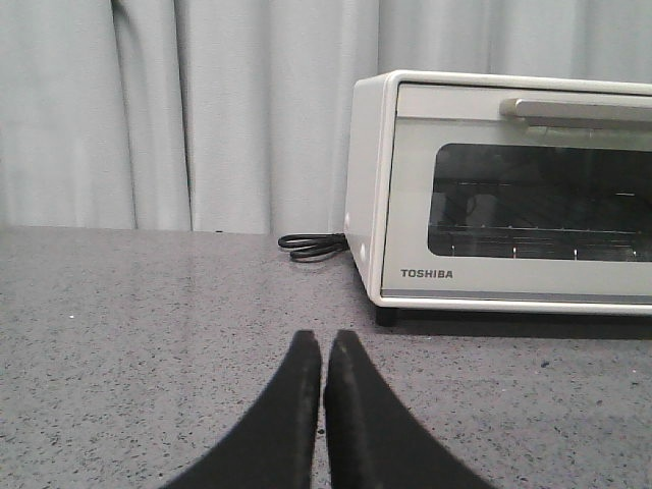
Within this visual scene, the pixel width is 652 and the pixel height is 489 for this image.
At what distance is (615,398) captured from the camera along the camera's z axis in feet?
1.079

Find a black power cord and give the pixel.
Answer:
(312, 246)

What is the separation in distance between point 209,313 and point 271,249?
0.193 meters

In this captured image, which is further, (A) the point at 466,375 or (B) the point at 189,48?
(B) the point at 189,48

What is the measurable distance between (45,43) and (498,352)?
61.5 cm

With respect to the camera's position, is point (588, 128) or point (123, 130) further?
point (123, 130)

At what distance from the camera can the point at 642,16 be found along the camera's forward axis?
2.234 ft

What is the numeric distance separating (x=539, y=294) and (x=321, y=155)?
36.5cm

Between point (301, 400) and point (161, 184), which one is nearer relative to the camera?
point (301, 400)

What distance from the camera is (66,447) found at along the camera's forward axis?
26.5 cm

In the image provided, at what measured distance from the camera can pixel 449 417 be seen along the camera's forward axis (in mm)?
303

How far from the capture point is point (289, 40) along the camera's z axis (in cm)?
65.0

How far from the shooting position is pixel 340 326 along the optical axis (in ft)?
1.362

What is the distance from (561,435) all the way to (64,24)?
2.161 feet

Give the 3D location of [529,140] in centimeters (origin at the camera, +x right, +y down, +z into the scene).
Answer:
(14.8, -6.2, 37.0)

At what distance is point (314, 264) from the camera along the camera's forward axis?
1.860 ft

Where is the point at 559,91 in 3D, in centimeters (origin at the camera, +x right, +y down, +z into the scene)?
(16.8, -9.6, 36.6)

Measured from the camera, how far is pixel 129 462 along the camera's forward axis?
258 millimetres
